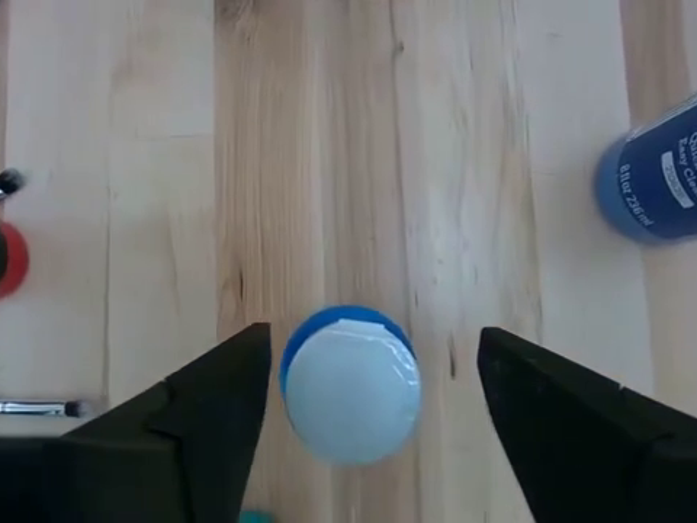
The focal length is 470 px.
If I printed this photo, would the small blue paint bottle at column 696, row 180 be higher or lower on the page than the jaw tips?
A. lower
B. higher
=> B
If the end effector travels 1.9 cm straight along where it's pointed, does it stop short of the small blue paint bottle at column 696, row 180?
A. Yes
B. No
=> A
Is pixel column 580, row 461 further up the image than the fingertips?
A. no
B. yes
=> A
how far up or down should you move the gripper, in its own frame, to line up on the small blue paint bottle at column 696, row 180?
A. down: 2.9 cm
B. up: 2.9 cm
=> B
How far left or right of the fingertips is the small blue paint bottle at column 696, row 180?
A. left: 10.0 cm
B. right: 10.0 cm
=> B
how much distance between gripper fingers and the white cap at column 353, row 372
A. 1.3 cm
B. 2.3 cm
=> B
